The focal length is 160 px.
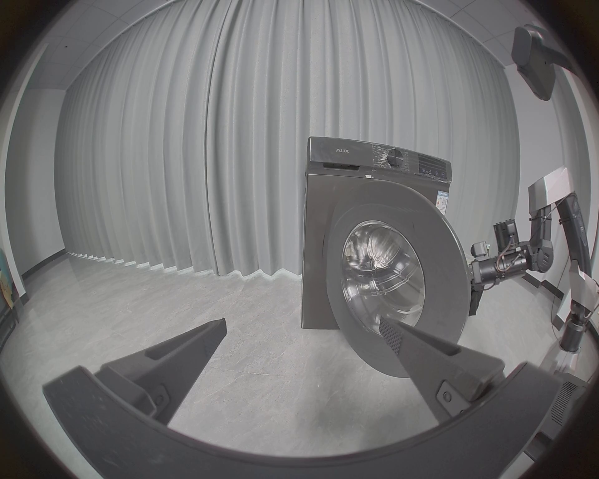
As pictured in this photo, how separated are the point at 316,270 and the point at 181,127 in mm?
1269

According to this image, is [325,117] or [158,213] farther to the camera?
[158,213]

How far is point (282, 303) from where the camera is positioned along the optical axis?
0.945m

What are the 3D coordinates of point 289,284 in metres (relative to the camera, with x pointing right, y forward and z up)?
(-0.066, 1.134, -0.327)

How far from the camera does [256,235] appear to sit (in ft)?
3.774

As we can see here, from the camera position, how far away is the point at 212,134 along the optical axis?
2.802 ft

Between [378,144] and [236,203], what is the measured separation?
0.887 m

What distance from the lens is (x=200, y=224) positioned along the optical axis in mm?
1081

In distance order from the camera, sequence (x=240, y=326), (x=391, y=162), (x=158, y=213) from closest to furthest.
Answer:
(x=391, y=162) < (x=240, y=326) < (x=158, y=213)

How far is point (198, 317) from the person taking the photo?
769mm

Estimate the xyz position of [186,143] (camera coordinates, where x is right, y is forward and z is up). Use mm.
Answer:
(-767, 868, 654)

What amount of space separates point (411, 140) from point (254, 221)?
1.262 meters

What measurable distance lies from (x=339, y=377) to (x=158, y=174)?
165.9 centimetres

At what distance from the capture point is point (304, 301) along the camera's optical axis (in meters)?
0.680

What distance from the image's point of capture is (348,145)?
47.1 centimetres

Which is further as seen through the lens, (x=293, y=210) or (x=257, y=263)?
(x=257, y=263)

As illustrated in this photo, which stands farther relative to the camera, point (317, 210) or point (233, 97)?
point (233, 97)

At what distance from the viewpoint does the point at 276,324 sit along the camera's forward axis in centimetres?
78.7

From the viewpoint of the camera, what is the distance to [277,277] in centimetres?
122.0

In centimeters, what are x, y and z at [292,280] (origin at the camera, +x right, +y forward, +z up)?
(-4.8, 118.2, -30.9)

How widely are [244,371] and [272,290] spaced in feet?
1.871

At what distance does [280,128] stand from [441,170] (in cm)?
92.1

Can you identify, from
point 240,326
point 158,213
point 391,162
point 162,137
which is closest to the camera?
point 391,162
